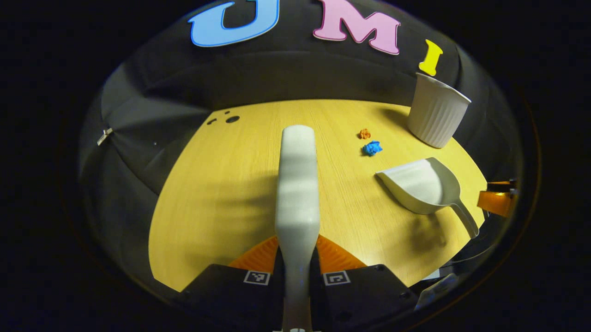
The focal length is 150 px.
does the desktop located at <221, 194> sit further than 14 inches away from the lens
Nope.
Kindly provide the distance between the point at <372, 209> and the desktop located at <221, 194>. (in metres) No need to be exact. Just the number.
0.30
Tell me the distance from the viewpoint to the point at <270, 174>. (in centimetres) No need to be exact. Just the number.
30
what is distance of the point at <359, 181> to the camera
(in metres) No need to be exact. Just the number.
0.28
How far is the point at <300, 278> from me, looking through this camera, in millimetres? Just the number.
87
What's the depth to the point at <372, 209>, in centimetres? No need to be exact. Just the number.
24
